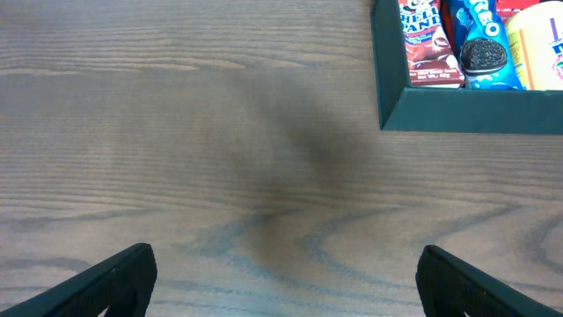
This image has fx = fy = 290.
**Q: lateral offset of the blue Oreo pack @ (x=479, y=32) from the end effector's fingertips. [cm] Positive means left.**
-19.1

**Relative to the gripper's current aim, how far over and up or down is the Hello Panda box @ (x=435, y=70) in cm? Use signs: + is left and down.**
[-15.1, -2.6]

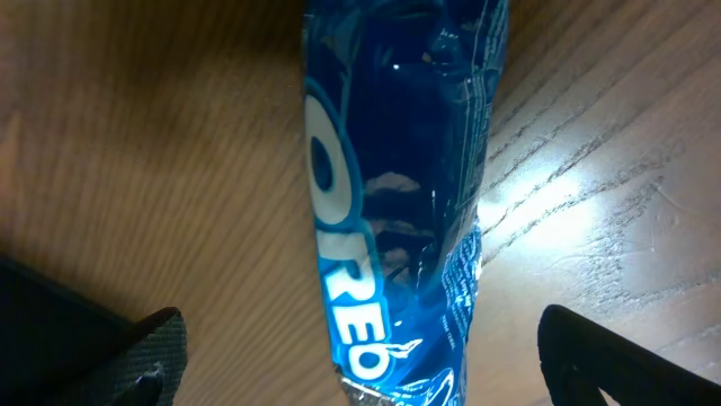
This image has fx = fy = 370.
**Q: lateral offset of the blue Oreo pack @ (x=403, y=56) from the end effector's fingertips. [cm] Use signs: + is left.**
-0.8

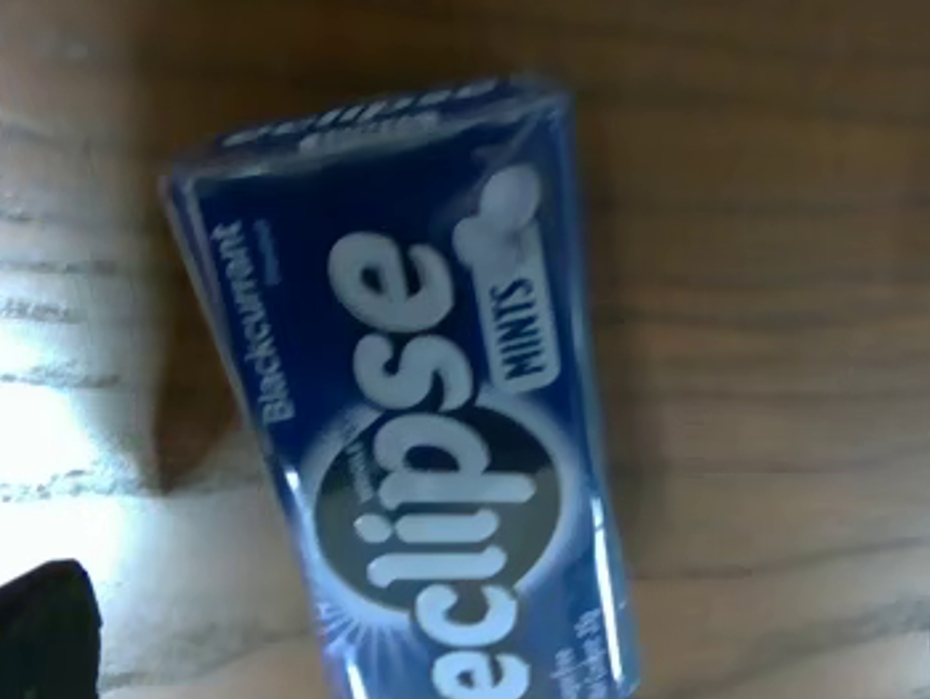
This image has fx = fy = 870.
**Q: lateral offset of the blue Eclipse pack @ (x=373, y=219) from the end effector's fingertips. [cm] Positive means left.**
+1.2

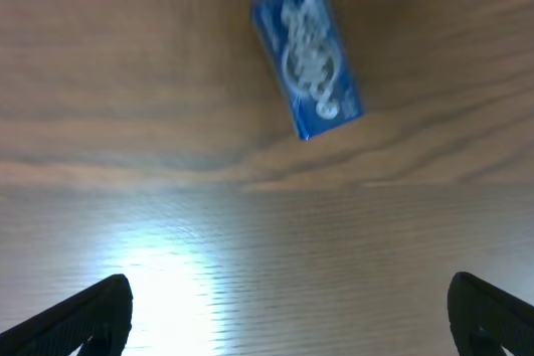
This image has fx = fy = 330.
**Q: lateral offset of the blue Eclipse pack @ (x=294, y=21) from the end effector's fingertips. [cm] Count left as positive.**
-0.4

